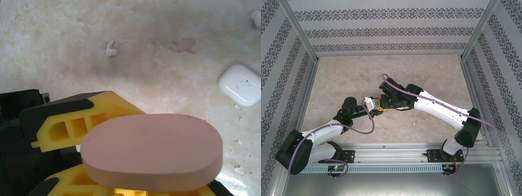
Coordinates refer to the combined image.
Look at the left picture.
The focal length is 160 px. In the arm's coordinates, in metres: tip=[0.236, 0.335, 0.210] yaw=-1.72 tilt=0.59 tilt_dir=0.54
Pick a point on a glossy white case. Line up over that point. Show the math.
Glossy white case: at (241, 84)
Going straight down, the gripper lands at: (175, 119)
Offset right in the picture ≈ 0.094 m
Offset up in the picture ≈ 0.056 m
Picture right, in the arm's axes = (cos(yaw), sin(yaw)) = (cos(-1.72), sin(-1.72)) = (-0.149, -0.989)
Picture up, in the arm's axes = (-sin(yaw), cos(yaw)) = (0.989, -0.149)
Move = offset right × picture right + offset up × picture up = 0.094 × (-0.149, -0.989) + 0.056 × (0.989, -0.149) = (0.041, -0.101) m
Target = tip + move = (0.236, 0.335) + (0.041, -0.101) = (0.277, 0.234) m
Distance to move = √(0.041² + (-0.101)²) = 0.109 m
Lined up before moving (within 0.02 m)? 0.109 ≥ 0.02, so no
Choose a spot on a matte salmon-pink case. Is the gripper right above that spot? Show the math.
Matte salmon-pink case: at (153, 151)
Going straight down, the gripper lands at: (175, 119)
Offset right in the picture ≈ 0.020 m, ignoring height (the point only appears left of the landing spot because of the viewpoint)
Offset up in the picture ≈ 0.016 m, ignoring height (the point only appears below the landing spot because of the viewpoint)
Picture right, in the arm's axes = (cos(yaw), sin(yaw)) = (cos(-1.72), sin(-1.72)) = (-0.149, -0.989)
Picture up, in the arm's axes = (-sin(yaw), cos(yaw)) = (0.989, -0.149)
Move = offset right × picture right + offset up × picture up = 0.020 × (-0.149, -0.989) + 0.016 × (0.989, -0.149) = (0.013, -0.022) m
Target = tip + move = (0.236, 0.335) + (0.013, -0.022) = (0.249, 0.313) m
Distance to move = √(0.013² + (-0.022)²) = 0.026 m
Lined up (within 0.02 m)? 0.026 ≥ 0.02, so no
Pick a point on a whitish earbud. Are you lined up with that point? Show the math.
Whitish earbud: at (110, 48)
Going straight down, the gripper lands at: (175, 119)
Offset right in the picture ≈ -0.121 m
Offset up in the picture ≈ 0.132 m
Picture right, in the arm's axes = (cos(yaw), sin(yaw)) = (cos(-1.72), sin(-1.72)) = (-0.149, -0.989)
Picture up, in the arm's axes = (-sin(yaw), cos(yaw)) = (0.989, -0.149)
Move = offset right × picture right + offset up × picture up = -0.121 × (-0.149, -0.989) + 0.132 × (0.989, -0.149) = (0.149, 0.100) m
Target = tip + move = (0.236, 0.335) + (0.149, 0.100) = (0.385, 0.435) m
Distance to move = √(0.149² + 0.100²) = 0.179 m
Lined up (within 0.02 m)? 0.179 ≥ 0.02, so no
